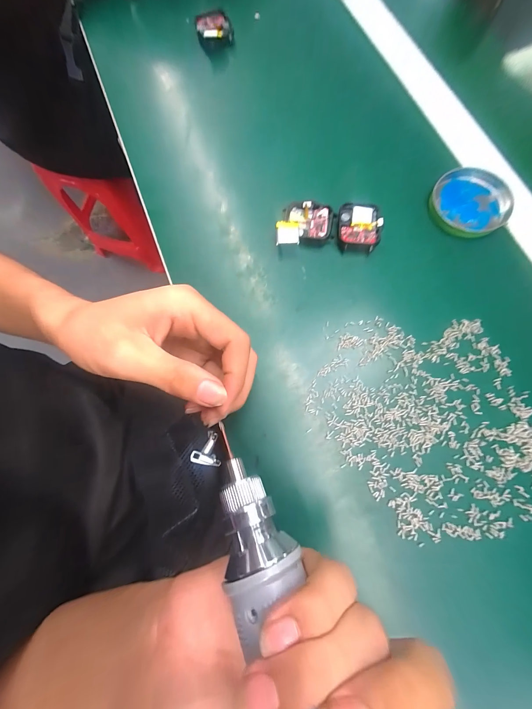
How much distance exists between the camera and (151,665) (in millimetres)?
112

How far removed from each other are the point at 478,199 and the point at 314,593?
1.079 feet

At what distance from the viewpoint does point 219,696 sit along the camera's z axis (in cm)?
10.1

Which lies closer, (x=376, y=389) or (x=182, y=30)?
(x=376, y=389)

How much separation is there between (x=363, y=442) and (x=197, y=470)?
20.0 centimetres

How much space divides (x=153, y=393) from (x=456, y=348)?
0.322 metres

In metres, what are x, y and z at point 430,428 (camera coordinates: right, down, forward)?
(0.125, 0.057, 0.203)

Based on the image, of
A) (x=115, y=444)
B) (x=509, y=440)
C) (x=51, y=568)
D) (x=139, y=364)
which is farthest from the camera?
(x=115, y=444)

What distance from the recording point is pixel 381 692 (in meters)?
0.079

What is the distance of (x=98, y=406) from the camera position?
1.025 feet

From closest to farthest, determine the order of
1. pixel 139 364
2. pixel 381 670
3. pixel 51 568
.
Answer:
pixel 381 670, pixel 139 364, pixel 51 568

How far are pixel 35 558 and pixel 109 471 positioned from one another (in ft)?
0.296

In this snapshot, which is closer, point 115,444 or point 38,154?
point 115,444

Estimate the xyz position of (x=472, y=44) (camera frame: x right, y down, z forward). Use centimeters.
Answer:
(74.5, -112.0, 96.2)

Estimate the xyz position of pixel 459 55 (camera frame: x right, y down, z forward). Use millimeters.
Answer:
(729, -1124, 1002)

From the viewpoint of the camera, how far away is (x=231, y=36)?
29.3 cm

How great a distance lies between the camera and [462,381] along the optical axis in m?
0.210

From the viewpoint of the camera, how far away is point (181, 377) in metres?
0.143

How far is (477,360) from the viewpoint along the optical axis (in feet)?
0.698

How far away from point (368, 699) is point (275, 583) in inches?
1.49

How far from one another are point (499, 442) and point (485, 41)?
5.020ft

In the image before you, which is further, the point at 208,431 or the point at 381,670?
the point at 208,431

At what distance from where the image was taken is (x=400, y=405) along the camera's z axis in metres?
0.208
